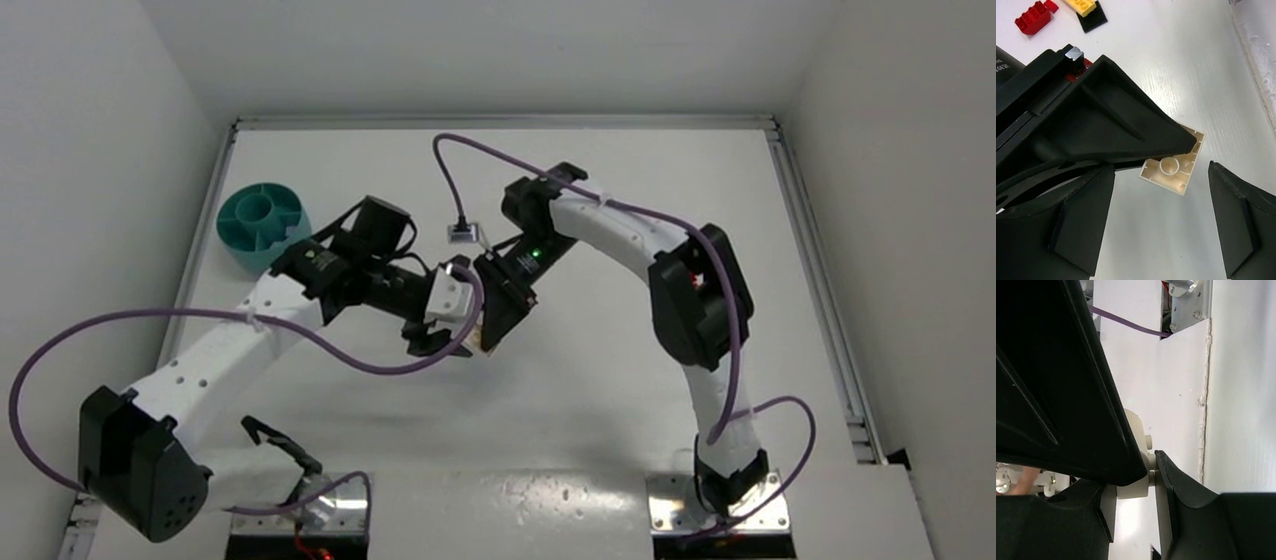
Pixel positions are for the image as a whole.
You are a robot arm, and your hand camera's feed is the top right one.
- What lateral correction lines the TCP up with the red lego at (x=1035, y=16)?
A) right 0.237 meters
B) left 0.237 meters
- B
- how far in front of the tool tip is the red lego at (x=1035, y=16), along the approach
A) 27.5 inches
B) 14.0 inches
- B
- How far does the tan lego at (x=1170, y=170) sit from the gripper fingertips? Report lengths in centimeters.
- 0.7 centimeters
